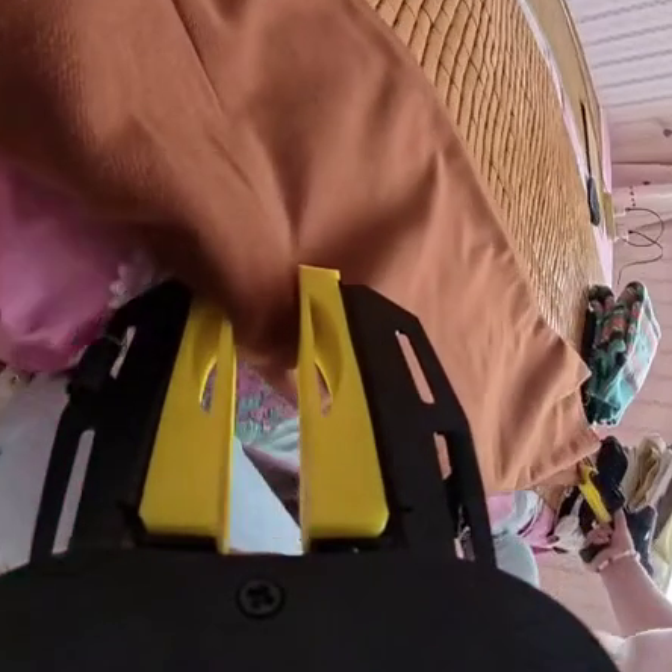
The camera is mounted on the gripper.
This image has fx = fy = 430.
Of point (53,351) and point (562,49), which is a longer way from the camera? It's point (562,49).
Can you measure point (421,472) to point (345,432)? Straight line: 1.6 cm.
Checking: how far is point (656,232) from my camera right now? Maybe 193.9 cm.
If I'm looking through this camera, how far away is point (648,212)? Close to 192.6 cm.
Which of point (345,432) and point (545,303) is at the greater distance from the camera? Probably point (545,303).
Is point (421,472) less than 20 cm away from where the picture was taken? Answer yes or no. yes
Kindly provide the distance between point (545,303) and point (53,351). Best guess: 69.6 cm.
